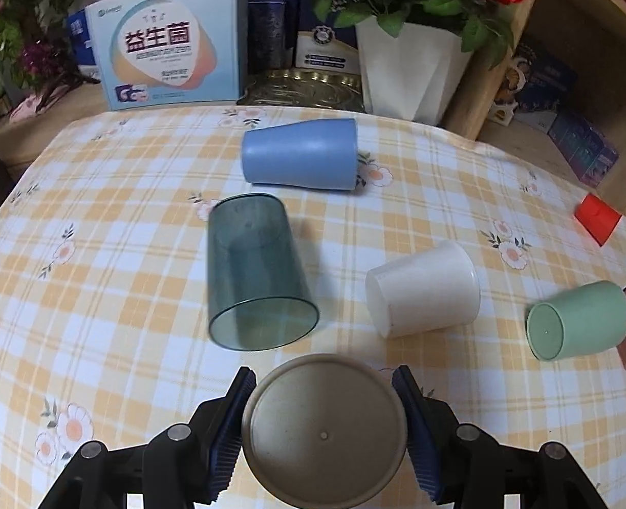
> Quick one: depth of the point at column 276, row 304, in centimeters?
19.2
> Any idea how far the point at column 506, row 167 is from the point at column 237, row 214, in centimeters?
39.0
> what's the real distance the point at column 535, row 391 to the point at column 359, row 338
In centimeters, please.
17.0
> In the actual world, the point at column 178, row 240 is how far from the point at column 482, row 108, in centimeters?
41.0
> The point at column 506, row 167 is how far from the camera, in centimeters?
38.7
